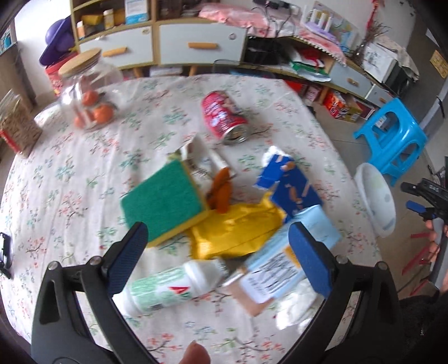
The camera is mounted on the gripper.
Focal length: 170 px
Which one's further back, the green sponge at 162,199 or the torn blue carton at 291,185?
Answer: the torn blue carton
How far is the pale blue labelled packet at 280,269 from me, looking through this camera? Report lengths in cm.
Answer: 13.3 centimeters
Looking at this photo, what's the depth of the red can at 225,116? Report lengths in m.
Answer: 0.228 meters
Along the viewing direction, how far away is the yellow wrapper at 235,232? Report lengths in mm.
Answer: 172 millimeters
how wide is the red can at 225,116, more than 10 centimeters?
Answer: no
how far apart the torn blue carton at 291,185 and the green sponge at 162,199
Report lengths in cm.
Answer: 14.4 centimeters
